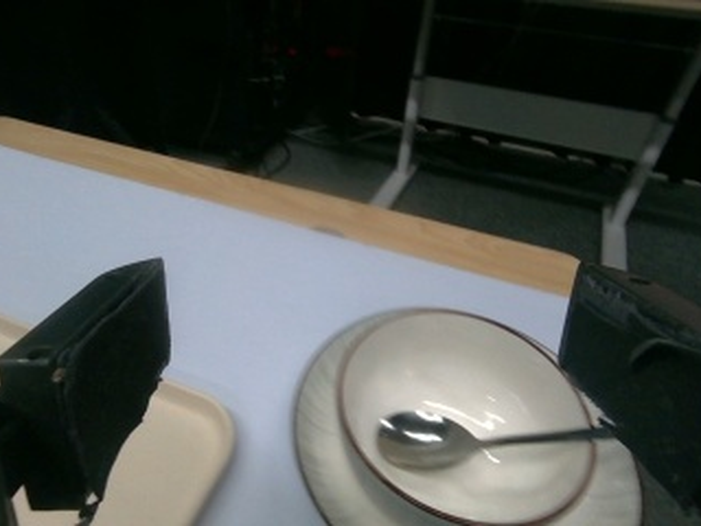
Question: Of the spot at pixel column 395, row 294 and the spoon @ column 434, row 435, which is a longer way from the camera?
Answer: spot at pixel column 395, row 294

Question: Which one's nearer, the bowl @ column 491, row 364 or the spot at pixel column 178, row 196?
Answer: bowl @ column 491, row 364

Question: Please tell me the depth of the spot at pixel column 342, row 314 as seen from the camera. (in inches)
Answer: 14.4

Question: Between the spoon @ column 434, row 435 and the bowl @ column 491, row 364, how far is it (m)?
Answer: 0.048

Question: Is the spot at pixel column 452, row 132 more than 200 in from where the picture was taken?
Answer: No

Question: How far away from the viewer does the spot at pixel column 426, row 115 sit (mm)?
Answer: 1729

